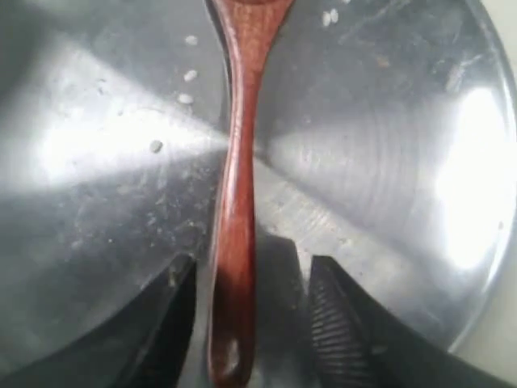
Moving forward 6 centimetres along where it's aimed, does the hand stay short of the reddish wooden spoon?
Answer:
no
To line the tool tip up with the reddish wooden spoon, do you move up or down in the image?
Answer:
up
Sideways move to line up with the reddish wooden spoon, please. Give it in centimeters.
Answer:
0.1 centimetres to the left
